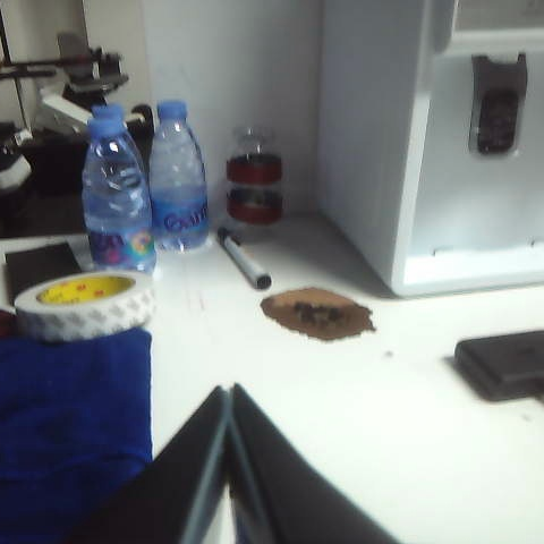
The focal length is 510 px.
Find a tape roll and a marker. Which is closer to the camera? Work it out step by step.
Tape roll: pixel (85, 304), depth: about 39.7 cm
Marker: pixel (244, 257), depth: about 53.1 cm
Comparison: 39.7 < 53.1
Answer: tape roll
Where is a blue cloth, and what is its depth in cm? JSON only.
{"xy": [2, 430], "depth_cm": 32.5}
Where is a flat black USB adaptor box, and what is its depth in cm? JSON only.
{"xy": [519, 363], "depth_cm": 34.5}
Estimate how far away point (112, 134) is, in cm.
46.6
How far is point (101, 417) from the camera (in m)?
0.330
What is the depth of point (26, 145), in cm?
341.3
